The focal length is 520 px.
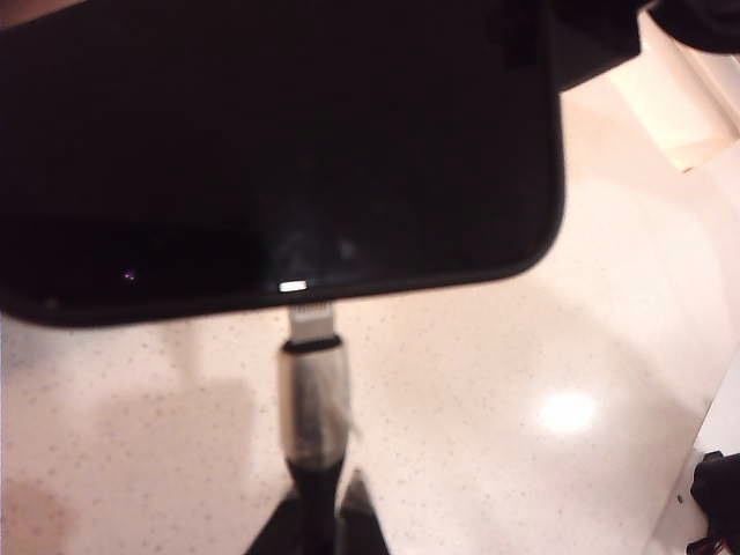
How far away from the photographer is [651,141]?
510mm

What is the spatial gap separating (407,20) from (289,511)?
75 millimetres

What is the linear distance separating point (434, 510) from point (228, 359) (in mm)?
86

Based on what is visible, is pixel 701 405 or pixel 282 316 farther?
pixel 701 405

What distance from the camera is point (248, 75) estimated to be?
2.42 inches

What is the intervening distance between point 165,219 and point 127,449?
0.341 ft

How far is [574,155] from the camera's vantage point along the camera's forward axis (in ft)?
1.291

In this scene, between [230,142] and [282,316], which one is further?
[282,316]

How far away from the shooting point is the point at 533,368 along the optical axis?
245 millimetres

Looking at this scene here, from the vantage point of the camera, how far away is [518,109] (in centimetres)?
7.8

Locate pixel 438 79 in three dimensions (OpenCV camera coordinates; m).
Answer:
(0.008, -0.027, 0.071)

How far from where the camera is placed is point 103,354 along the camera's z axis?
0.145 metres

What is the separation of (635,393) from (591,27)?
231 millimetres

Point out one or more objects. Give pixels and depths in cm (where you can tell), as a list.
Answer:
- phone [279,152]: 6.3 cm
- charging cable [310,399]

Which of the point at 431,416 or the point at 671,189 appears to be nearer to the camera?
the point at 431,416

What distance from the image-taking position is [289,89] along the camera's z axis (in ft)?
0.208

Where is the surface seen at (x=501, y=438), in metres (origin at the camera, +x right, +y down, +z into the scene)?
(0.049, 0.064, 0.212)

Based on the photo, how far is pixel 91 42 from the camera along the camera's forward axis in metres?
0.055
